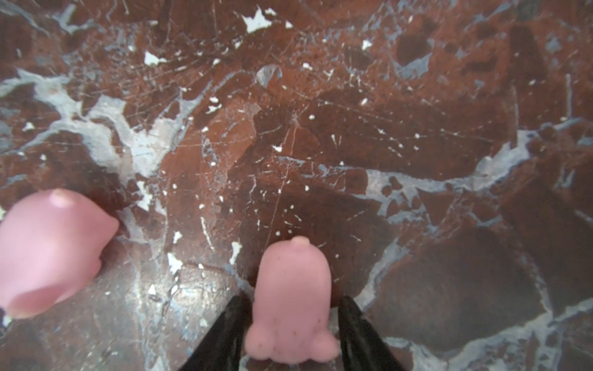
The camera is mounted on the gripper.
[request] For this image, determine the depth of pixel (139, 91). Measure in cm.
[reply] 9.5 cm
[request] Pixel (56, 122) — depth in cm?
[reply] 9.3 cm
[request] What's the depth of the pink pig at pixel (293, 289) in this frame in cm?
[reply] 8.6 cm
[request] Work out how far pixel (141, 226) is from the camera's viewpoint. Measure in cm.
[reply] 9.6 cm
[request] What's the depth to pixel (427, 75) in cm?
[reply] 10.0 cm
